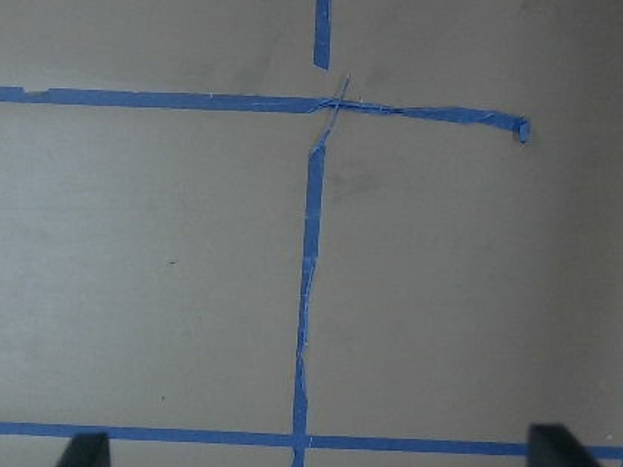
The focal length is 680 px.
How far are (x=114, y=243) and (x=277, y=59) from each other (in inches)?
6.41

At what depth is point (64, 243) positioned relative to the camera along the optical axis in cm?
45.0

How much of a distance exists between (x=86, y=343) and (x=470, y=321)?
26.4 cm

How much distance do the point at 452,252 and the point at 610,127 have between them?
0.127m

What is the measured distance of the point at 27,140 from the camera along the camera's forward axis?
43.0cm

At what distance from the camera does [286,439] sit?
495 mm

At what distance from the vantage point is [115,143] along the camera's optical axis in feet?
1.423

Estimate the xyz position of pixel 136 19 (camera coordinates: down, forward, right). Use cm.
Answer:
(-13.3, 41.4, -10.9)

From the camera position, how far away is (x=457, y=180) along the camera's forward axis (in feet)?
1.481

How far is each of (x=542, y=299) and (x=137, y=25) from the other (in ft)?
1.055

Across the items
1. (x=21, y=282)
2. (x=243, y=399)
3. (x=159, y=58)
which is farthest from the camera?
(x=243, y=399)

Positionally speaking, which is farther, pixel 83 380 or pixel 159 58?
pixel 83 380

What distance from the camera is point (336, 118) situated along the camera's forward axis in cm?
43.7

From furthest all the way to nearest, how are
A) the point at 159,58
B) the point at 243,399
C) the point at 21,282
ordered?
the point at 243,399 → the point at 21,282 → the point at 159,58

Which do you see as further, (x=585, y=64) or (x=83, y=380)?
(x=83, y=380)

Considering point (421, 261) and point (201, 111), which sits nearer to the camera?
point (201, 111)

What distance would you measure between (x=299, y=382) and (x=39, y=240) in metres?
0.203

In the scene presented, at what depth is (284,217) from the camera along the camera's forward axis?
453 millimetres

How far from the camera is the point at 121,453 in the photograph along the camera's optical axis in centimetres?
49.3

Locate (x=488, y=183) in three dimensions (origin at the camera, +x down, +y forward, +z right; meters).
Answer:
(-0.033, 0.453, 0.114)

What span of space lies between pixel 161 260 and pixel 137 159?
6.9 cm

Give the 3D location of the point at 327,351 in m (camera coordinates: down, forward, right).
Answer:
(0.081, 0.479, 0.011)

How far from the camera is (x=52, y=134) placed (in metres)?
0.430
